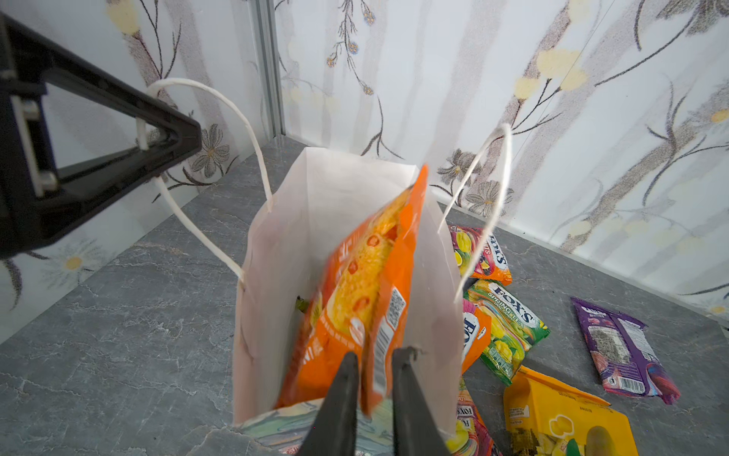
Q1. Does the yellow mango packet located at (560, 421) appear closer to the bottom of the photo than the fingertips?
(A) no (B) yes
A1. (B) yes

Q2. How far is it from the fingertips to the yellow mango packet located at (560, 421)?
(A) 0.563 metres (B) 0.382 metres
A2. (B) 0.382 metres

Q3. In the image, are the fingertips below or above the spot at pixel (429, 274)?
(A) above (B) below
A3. (B) below

